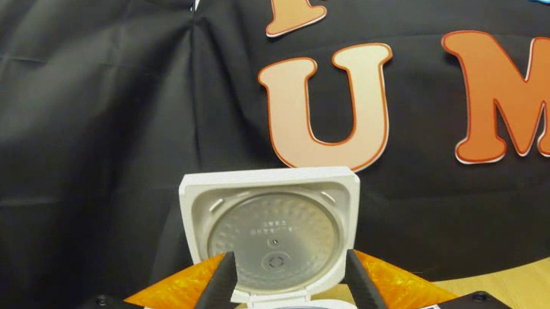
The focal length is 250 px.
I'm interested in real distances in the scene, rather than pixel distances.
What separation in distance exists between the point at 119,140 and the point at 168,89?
268 mm

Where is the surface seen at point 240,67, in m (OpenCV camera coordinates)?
(-0.109, -0.308, 0.708)

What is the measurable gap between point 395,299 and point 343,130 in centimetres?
46.8

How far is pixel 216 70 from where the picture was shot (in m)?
0.78

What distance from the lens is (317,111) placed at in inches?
21.61

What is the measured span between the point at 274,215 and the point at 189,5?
3.618 feet

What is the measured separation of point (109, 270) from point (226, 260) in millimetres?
585

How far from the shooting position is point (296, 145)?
0.58 meters

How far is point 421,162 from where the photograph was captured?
43.1cm

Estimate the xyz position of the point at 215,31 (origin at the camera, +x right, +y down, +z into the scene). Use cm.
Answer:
(-22.3, -50.9, 76.8)

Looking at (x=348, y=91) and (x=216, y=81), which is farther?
(x=216, y=81)

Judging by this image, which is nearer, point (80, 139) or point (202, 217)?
point (202, 217)

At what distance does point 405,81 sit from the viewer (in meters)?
0.43

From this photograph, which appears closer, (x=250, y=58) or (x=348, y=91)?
(x=348, y=91)

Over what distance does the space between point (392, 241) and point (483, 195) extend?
24.3 cm

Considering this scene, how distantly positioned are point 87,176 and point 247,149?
18.11 inches

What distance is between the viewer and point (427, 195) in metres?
0.43

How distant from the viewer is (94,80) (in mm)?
490

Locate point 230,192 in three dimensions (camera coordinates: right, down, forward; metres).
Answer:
(-0.055, 0.053, 0.292)

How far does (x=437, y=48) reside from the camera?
0.38 m

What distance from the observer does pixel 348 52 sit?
1.616 feet

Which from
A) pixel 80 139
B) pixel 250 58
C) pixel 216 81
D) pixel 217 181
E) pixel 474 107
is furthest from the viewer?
pixel 216 81

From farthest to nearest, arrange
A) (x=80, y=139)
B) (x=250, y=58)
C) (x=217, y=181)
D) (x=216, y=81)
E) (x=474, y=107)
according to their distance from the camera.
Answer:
(x=216, y=81)
(x=250, y=58)
(x=80, y=139)
(x=474, y=107)
(x=217, y=181)
